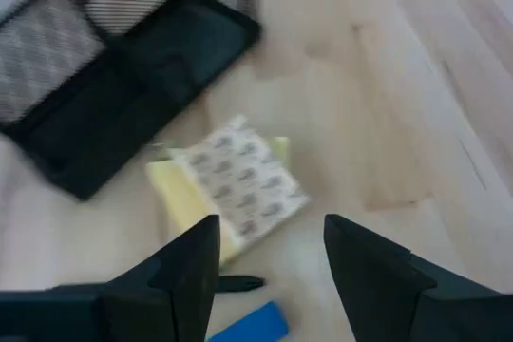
- the organizer @ (110, 86) gripper-relative location: left by 12.6 cm, up by 3.6 cm, forward by 17.5 cm
